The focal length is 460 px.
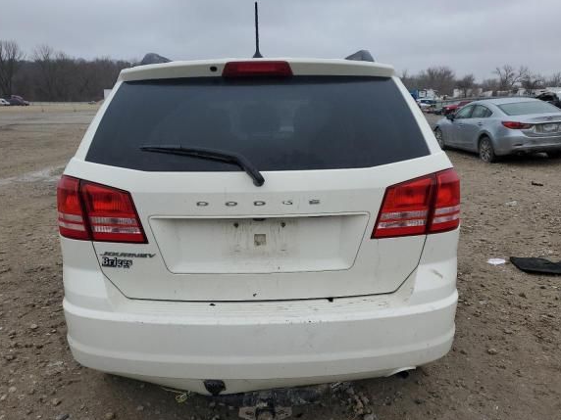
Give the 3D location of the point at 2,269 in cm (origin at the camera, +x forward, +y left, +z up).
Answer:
(447, 275, -59)

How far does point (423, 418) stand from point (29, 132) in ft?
78.0

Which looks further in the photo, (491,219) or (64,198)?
(491,219)

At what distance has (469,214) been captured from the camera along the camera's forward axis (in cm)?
643

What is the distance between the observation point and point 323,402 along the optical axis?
8.47ft

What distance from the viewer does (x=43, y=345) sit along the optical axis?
3.12 m

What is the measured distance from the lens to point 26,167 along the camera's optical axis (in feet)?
36.0

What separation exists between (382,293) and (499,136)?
9827 millimetres

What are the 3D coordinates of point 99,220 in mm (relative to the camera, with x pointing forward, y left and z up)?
(1960, 781, -46)

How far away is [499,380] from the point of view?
2778mm

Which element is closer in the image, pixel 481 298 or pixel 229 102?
pixel 229 102

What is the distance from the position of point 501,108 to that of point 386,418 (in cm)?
1045

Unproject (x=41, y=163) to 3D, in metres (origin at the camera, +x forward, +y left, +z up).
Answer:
(11.82, 6.24, 1.23)

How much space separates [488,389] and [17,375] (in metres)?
2.84

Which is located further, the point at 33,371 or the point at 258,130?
the point at 33,371

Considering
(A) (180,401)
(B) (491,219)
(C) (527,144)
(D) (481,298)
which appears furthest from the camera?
(C) (527,144)

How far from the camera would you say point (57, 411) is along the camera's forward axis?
2499 millimetres

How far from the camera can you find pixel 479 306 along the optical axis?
3.69 metres

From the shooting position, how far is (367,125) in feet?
6.89

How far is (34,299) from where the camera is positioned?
3.79m

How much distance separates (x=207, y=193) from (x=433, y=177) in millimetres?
994

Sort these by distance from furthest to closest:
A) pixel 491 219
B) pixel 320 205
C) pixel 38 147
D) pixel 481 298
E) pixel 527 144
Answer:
pixel 38 147, pixel 527 144, pixel 491 219, pixel 481 298, pixel 320 205

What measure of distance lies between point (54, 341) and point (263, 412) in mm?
1667
